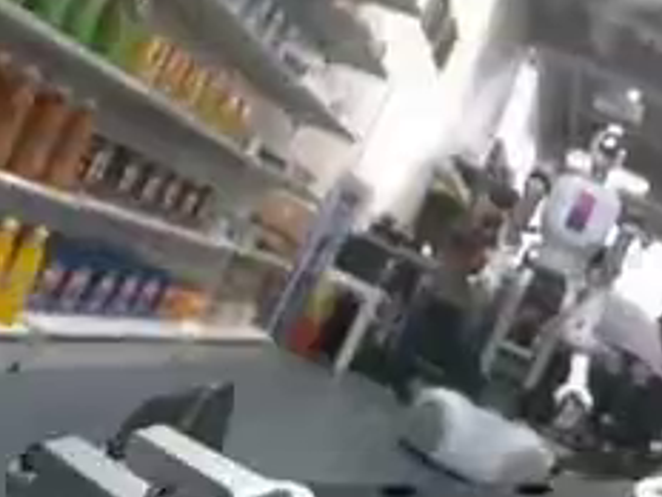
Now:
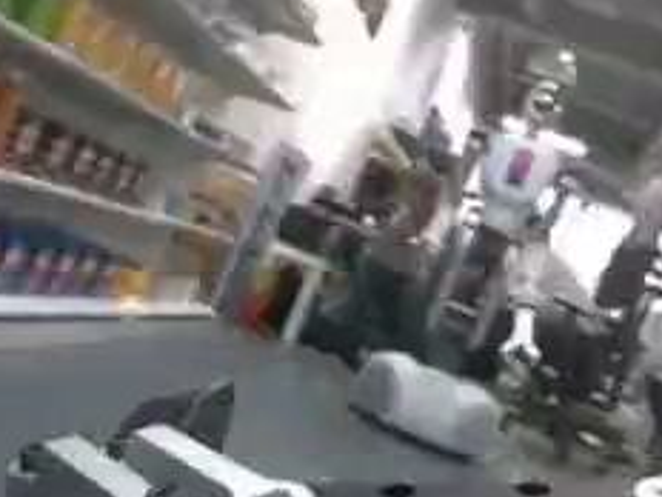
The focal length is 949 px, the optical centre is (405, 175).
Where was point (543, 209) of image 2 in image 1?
[606, 249]
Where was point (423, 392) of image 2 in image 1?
[473, 431]
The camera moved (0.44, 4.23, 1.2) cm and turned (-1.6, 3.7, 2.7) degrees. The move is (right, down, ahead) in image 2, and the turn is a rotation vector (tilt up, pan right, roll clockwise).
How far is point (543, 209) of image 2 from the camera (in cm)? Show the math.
Match in image 1: (606, 249)
Lens distortion: small
Without the rotation = (606, 249) rotated by (1.6, -3.7, -2.7) degrees = (545, 214)
Disparity in y = 214 - 209 = 5 px, too small to triangulate
Estimated depth ≈ 403.0 cm
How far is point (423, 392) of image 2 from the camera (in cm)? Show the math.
Match in image 1: (473, 431)
Lens distortion: small
Without the rotation = (473, 431) rotated by (1.6, -3.7, -2.7) degrees = (423, 400)
Disparity in y = 400 - 392 = 8 px, too small to triangulate
Estimated depth ≈ 388.5 cm
